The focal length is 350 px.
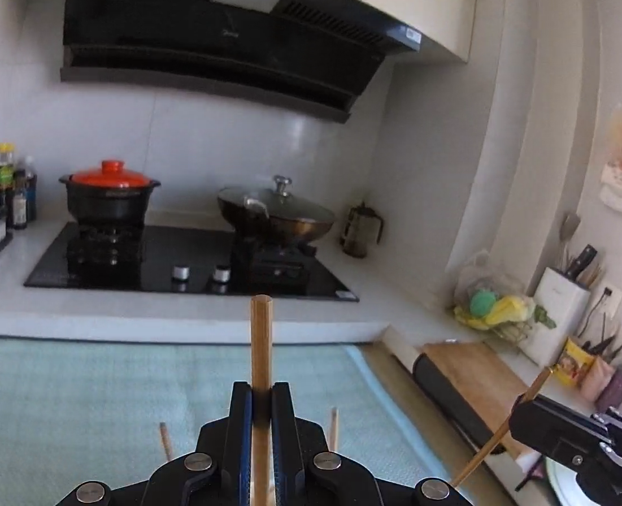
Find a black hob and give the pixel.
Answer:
(193, 264)

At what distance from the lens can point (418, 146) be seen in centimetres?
103.5

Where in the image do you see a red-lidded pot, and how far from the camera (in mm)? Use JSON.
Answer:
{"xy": [111, 193], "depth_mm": 637}

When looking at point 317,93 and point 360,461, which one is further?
point 317,93

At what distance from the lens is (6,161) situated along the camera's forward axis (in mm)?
662

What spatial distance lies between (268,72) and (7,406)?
0.965 metres

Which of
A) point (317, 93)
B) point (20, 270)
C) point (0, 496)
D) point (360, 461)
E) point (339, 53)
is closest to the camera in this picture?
point (0, 496)

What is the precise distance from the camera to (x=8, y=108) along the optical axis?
0.669m

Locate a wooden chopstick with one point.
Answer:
(261,360)

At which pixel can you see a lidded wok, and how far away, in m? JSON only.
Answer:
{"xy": [278, 216], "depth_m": 0.752}

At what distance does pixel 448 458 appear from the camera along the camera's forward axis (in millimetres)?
479

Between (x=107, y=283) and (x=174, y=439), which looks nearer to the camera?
(x=174, y=439)

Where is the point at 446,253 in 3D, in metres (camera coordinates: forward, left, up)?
(0.909, -0.373, 0.009)

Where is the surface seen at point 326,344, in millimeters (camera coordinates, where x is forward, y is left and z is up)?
(706, -35, -186)

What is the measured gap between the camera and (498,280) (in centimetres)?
85.4

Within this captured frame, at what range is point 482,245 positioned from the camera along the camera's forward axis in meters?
0.936

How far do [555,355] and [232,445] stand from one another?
100.2 centimetres

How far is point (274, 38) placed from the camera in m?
0.801

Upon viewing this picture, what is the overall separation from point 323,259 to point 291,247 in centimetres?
19.5

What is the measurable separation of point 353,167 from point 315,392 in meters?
0.877

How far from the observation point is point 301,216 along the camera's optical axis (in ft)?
2.602

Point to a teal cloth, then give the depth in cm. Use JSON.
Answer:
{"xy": [63, 416], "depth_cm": 33.8}
